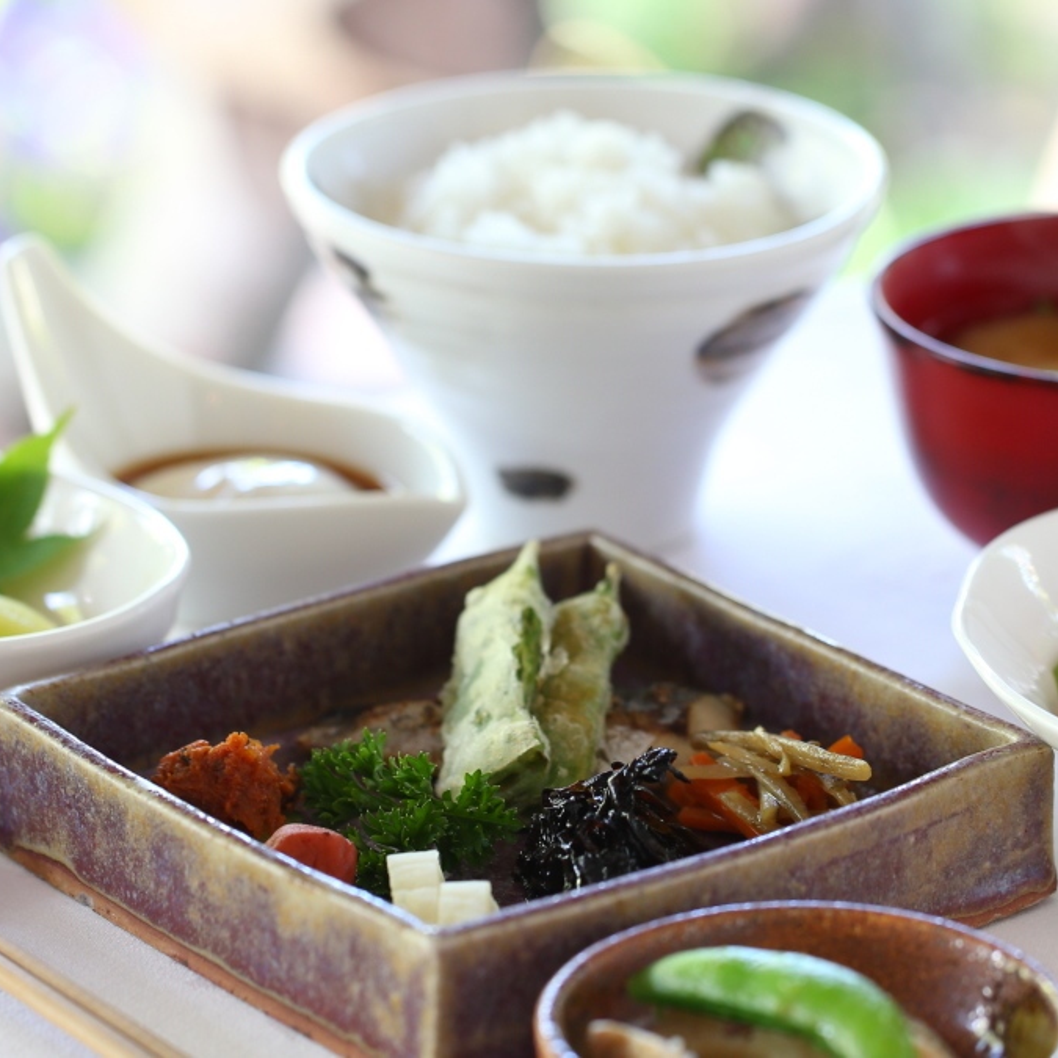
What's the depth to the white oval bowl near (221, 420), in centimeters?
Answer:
67.7 centimeters
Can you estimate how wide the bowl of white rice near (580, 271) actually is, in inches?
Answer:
4.4 inches
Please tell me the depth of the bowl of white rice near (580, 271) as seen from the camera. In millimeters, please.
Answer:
608 millimeters
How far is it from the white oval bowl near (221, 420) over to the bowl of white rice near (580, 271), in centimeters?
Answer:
11.3 centimeters
